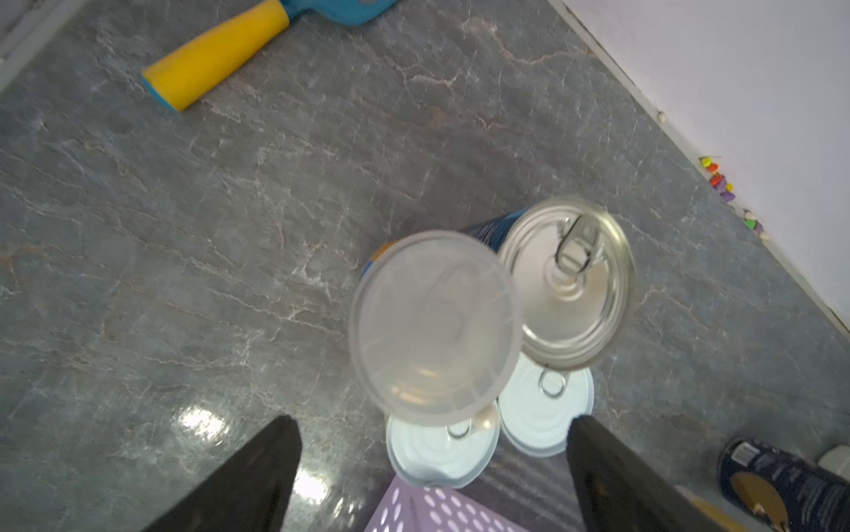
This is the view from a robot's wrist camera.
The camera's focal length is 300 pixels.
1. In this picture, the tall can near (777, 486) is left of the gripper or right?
right
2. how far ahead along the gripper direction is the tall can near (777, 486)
0.100 meters
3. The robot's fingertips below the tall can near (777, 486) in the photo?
no
